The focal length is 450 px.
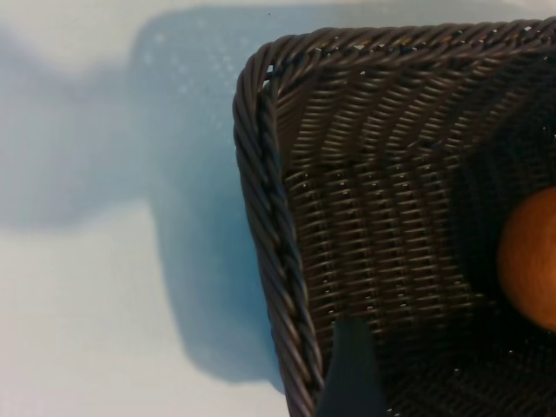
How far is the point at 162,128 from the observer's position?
0.637 ft

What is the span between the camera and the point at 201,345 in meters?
0.196

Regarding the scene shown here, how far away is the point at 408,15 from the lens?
229 millimetres

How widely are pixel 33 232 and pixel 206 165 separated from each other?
7.3 centimetres

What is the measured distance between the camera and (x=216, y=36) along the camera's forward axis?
0.664 ft

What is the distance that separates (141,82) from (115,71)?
0.036 ft

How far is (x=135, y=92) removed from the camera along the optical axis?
0.191 m

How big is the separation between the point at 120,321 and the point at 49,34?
0.120m

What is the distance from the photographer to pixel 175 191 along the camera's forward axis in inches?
7.68

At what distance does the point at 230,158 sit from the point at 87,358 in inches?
3.98

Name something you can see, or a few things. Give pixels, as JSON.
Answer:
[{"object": "orange", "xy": [532, 261]}]

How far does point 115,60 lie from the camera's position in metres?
0.189

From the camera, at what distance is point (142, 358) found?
0.190 meters

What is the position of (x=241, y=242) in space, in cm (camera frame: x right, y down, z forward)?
(-1.9, 2.1, 20.3)

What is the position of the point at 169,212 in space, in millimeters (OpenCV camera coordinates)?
(-49, 7, 194)
